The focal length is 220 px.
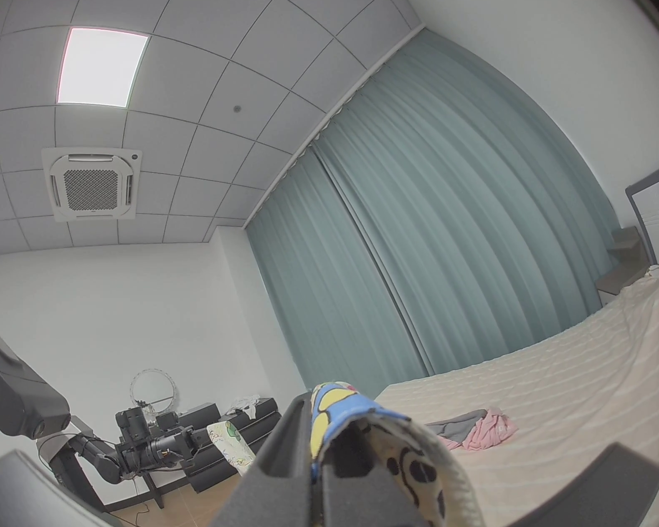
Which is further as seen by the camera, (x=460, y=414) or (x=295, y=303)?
(x=295, y=303)

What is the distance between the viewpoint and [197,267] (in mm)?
2708

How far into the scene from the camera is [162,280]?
89.35 inches

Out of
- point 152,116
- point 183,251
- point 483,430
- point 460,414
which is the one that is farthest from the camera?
point 183,251

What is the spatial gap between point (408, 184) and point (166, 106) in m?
2.026

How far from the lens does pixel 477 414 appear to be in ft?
1.875

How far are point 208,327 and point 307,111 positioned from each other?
2703 mm

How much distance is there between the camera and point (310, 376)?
238.8cm

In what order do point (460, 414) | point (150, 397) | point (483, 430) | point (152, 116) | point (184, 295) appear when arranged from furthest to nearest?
1. point (184, 295)
2. point (150, 397)
3. point (152, 116)
4. point (460, 414)
5. point (483, 430)

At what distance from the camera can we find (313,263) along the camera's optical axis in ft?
7.546

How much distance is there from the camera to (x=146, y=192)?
1.751m

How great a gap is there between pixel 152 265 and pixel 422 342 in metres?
3.164

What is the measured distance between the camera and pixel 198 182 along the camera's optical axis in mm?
2041

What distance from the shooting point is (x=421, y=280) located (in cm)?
160.3

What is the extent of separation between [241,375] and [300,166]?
2.612 meters

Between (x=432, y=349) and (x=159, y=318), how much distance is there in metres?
2.850

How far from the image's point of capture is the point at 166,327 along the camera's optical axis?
202.5 cm

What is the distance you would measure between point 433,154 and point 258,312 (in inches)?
98.01

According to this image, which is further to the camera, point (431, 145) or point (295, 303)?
point (295, 303)

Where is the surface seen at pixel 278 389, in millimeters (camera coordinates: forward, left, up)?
(2225, 582, -1462)

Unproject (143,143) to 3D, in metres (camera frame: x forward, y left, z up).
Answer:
(1.328, 1.563, 1.079)

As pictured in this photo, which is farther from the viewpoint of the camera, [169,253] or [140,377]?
[169,253]

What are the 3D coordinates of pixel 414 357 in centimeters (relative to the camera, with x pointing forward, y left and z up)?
(161.9, -70.8, -75.4)
